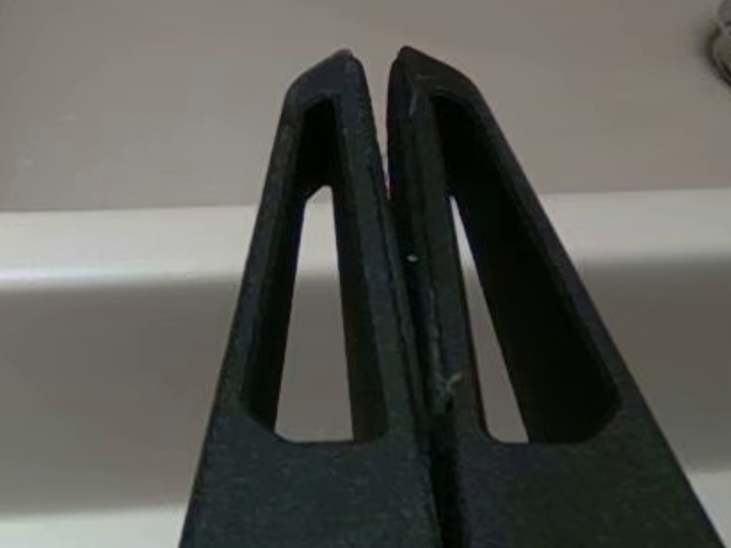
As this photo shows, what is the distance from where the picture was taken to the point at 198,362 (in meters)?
0.172

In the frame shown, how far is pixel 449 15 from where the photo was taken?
0.423 metres

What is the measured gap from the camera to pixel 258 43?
36.0 centimetres

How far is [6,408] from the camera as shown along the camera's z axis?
17.3 cm

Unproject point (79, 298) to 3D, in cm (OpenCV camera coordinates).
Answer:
(-4.1, 0.3, 16.1)

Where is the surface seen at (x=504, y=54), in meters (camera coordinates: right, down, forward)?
(0.048, -0.078, 0.412)

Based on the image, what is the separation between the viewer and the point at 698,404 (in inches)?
7.53

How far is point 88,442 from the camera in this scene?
181mm

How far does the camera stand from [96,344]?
167mm

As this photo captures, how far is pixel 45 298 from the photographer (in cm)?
16.0

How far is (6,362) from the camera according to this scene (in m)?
0.167
